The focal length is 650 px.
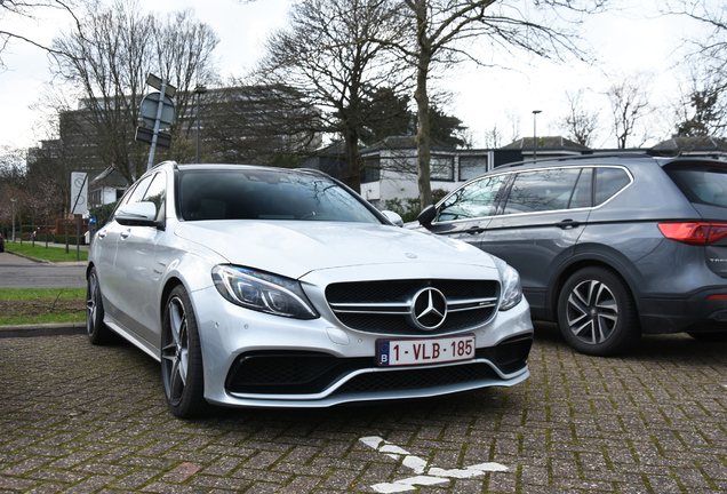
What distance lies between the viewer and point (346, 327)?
3092 mm

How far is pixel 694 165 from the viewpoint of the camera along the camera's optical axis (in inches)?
206

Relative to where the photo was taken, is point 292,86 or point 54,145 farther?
point 54,145

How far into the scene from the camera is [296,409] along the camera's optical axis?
3.10 metres

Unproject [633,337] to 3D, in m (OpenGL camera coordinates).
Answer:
(2.13, -0.72, -5.13)

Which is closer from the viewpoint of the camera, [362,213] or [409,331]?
[409,331]

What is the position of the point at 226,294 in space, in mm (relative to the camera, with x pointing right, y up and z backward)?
(-661, -230, -3145)

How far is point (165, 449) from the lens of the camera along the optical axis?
300 centimetres

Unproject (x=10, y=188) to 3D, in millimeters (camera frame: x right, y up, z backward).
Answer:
(-33310, 5561, -61375)

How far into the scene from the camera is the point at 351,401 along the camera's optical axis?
121 inches

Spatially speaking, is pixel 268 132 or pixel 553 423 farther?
pixel 268 132

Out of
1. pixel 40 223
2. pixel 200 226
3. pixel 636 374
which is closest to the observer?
pixel 200 226

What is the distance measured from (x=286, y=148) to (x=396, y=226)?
73.7ft

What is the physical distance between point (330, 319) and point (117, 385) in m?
1.96

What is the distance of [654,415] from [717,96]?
498 inches

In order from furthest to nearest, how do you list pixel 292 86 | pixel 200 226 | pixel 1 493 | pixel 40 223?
pixel 40 223 → pixel 292 86 → pixel 200 226 → pixel 1 493

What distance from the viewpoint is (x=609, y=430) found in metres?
3.36

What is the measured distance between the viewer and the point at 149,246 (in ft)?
13.9

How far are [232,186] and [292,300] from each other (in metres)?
1.75

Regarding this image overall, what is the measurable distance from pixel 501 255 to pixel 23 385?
413cm

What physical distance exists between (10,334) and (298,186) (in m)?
3.55

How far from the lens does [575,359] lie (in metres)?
5.24

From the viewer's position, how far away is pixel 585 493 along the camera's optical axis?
8.39 ft
